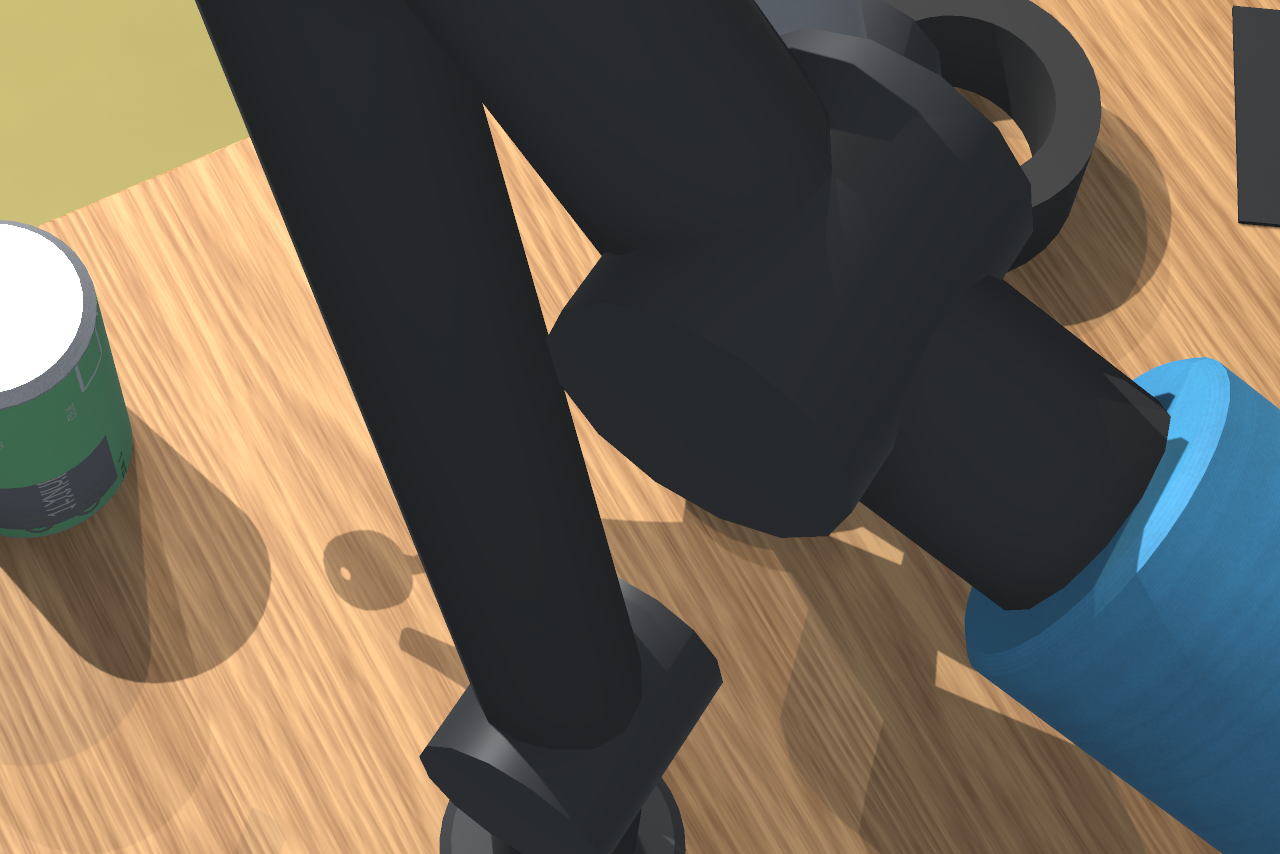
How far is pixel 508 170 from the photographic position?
106.3 cm

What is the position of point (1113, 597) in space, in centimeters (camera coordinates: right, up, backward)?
(8.4, -3.0, -47.1)

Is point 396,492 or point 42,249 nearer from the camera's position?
point 396,492

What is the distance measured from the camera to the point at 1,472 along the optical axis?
36.50 inches

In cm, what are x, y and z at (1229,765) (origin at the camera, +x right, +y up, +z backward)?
(10.7, -6.1, -48.4)

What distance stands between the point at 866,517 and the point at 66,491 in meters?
0.294

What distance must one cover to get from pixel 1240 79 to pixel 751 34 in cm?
68.2

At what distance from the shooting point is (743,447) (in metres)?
0.475

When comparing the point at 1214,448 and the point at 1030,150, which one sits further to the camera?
the point at 1030,150

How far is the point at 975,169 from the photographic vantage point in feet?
1.563

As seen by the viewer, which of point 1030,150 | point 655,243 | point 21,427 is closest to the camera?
point 655,243

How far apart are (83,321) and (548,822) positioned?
0.834 ft

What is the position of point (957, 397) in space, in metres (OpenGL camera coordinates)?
(0.056, 0.005, -0.474)

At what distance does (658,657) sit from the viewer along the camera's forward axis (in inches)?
30.69

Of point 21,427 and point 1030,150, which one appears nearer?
point 21,427

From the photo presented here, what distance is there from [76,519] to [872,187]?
1.873ft

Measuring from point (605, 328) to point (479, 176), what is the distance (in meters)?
0.111

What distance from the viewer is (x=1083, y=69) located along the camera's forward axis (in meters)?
1.040

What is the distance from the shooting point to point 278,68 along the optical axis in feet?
1.701

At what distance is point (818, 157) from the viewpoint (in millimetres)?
465

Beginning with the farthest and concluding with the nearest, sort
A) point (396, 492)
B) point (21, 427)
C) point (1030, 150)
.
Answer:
point (1030, 150), point (21, 427), point (396, 492)

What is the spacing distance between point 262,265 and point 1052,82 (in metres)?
0.315

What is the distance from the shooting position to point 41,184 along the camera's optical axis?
1.746 metres
